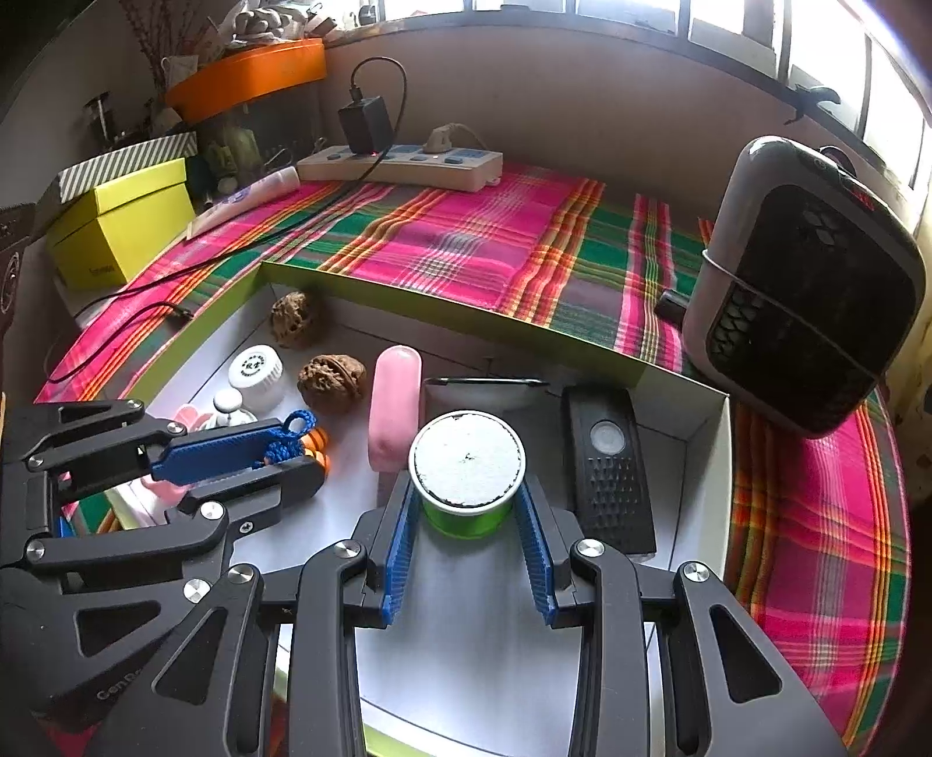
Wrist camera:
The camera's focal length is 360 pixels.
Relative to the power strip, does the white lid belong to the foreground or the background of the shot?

The foreground

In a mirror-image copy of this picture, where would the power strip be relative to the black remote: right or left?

Right

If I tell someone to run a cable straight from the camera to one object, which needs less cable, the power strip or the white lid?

The white lid

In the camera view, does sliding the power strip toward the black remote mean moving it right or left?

Right

